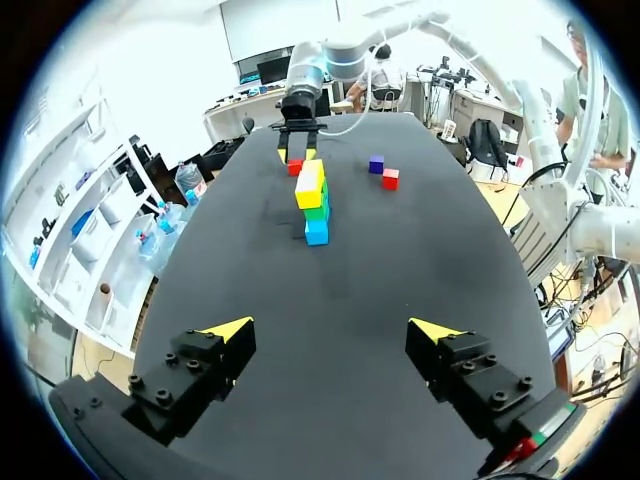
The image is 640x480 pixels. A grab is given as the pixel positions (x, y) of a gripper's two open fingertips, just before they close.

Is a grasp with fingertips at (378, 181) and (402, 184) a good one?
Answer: Yes

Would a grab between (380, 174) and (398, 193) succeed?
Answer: Yes

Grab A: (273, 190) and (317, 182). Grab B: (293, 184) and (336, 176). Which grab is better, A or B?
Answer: B

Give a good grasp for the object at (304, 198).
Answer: [[290, 196], [335, 187]]

